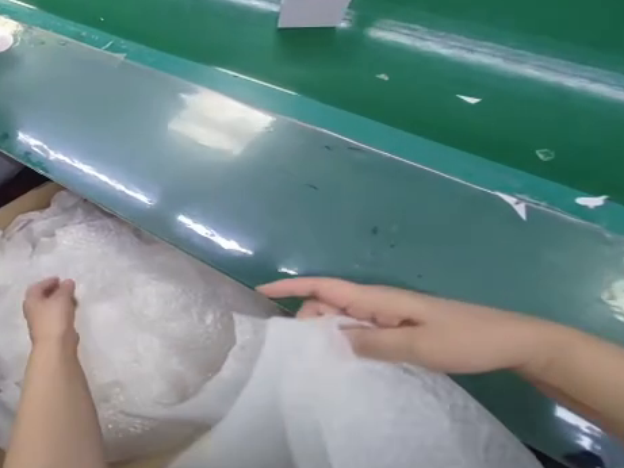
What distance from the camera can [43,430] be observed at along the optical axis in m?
0.357

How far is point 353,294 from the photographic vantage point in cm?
37.4

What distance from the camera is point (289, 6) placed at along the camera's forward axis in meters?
0.539

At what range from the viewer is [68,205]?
0.643 metres

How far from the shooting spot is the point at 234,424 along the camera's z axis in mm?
348
